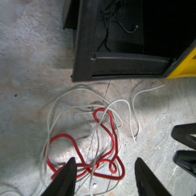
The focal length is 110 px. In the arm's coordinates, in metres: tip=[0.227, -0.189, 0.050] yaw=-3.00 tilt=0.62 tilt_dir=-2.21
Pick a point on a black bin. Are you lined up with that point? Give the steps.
Black bin: pixel (120, 75)
Where the gripper would land if lowered vertically: (86, 142)
Offset right in the picture ≈ 0.025 m
Offset up in the picture ≈ 0.070 m
Picture right, in the arm's axes = (cos(yaw), sin(yaw)) = (cos(-3.00), sin(-3.00)) = (-0.990, -0.141)
Picture up, in the arm's axes = (-sin(yaw), cos(yaw)) = (0.141, -0.990)
Move = offset right × picture right + offset up × picture up = 0.025 × (-0.990, -0.141) + 0.070 × (0.141, -0.990) = (-0.015, -0.073) m
New position = tip + move = (0.227, -0.189) + (-0.015, -0.073) = (0.212, -0.262) m
Distance to move = √((-0.015)² + (-0.073)²) = 0.075 m
Lined up (within 0.02 m)? 0.075 ≥ 0.02, so no
